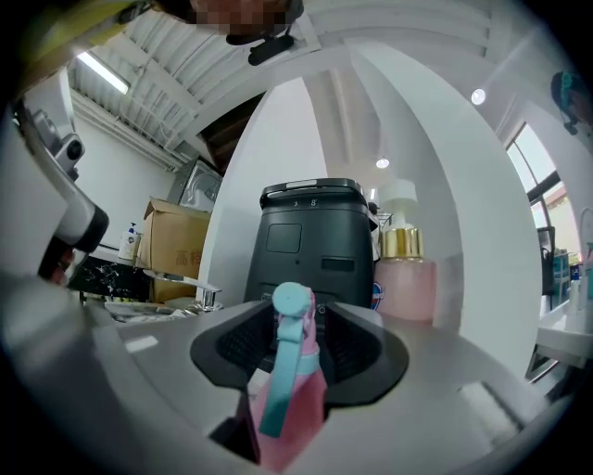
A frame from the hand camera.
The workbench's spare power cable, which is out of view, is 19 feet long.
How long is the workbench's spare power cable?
19 feet
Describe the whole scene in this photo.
A wide fisheye view shows a gripper in front of a large dark device, beside white partitions in a bright room. A cardboard box and some metal equipment are on the left, and windows are on the right. The white ceiling above has ridged panels and several lights.
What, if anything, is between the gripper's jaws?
A pink item with a light teal strap or handle is between the dark jaws.
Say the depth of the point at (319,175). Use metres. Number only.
2.38
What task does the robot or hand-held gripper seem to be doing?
It seems to be picking up or moving a small object on or near a work surface.
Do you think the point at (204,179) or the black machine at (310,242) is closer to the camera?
black machine at (310,242)
